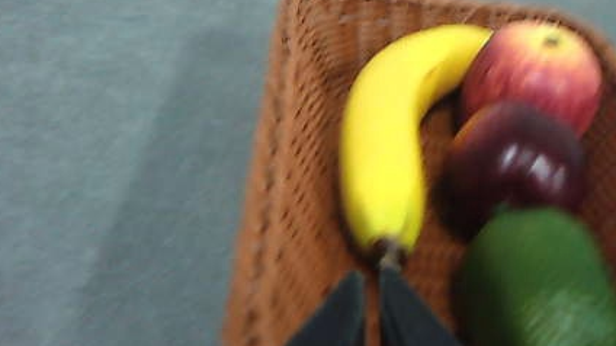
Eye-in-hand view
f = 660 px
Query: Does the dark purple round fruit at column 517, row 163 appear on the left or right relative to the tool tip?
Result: Right
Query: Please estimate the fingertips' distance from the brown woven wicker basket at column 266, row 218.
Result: 0.104 meters
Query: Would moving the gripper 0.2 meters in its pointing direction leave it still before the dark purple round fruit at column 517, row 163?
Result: No
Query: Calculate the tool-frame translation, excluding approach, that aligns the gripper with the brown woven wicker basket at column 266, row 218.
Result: 0.037 meters to the left; 0.033 meters down
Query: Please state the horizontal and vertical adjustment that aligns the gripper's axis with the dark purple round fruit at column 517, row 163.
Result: 0.060 meters to the right; 0.038 meters down
